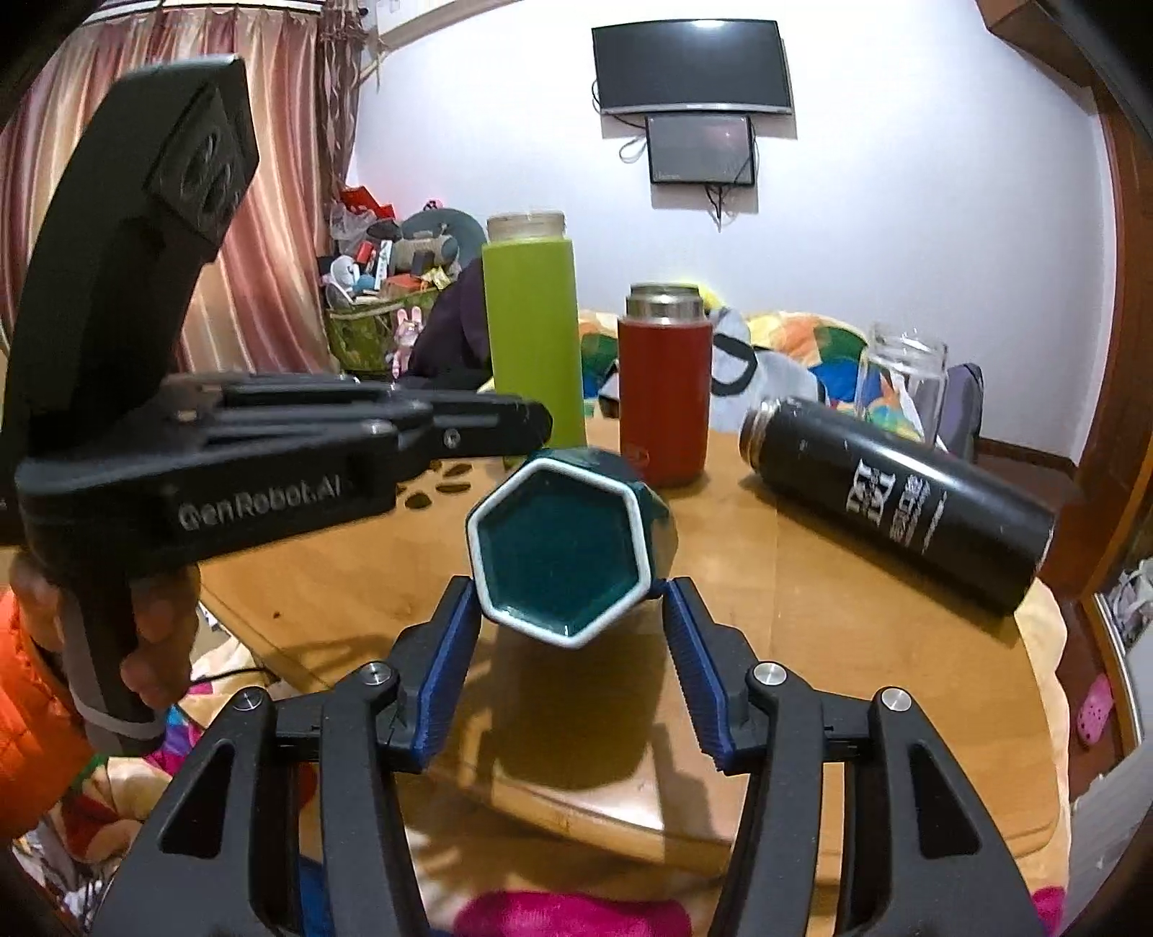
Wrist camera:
[request] Which is the more distant of the dark teal hexagonal cup at [574, 538] and the red flask at [666, 333]?
[reply] red flask
[request] Could you tell me the width of the dark teal hexagonal cup at [574, 538] in cm?
[reply] 5.0
[request] How wide must the gripper open to fit around the red flask at [666, 333] in cm?
[reply] 5.7
